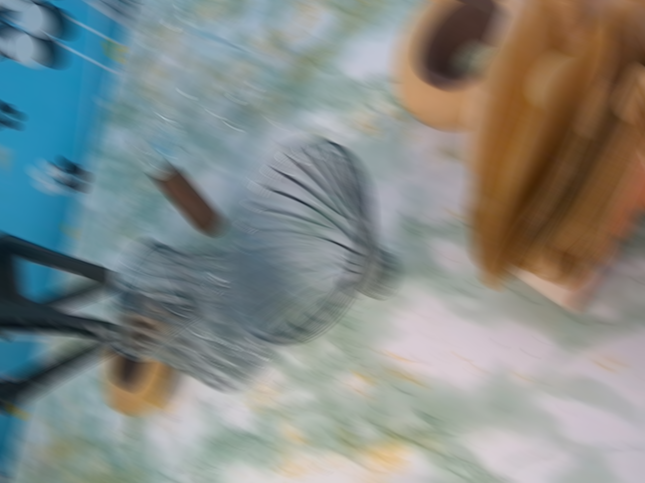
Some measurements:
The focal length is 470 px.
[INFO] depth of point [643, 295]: 0.20 m
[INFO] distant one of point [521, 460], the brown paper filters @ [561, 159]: Point [521, 460]
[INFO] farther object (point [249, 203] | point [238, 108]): Point [238, 108]
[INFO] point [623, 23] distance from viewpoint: 0.15 m
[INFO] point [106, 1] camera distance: 0.85 m
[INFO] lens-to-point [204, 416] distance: 0.41 m
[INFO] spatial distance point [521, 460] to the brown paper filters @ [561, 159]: 0.14 m
